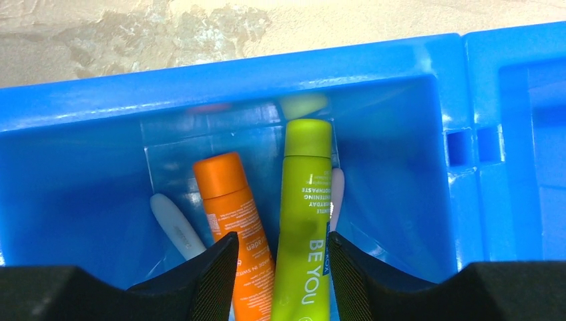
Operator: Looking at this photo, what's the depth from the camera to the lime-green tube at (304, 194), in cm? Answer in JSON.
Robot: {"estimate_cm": 16.6}
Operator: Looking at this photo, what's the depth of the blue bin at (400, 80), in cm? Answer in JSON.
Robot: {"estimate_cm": 9.1}
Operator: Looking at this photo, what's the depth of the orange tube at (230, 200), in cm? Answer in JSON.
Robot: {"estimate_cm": 16.5}
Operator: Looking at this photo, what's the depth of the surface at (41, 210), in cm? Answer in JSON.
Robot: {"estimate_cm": 9.1}
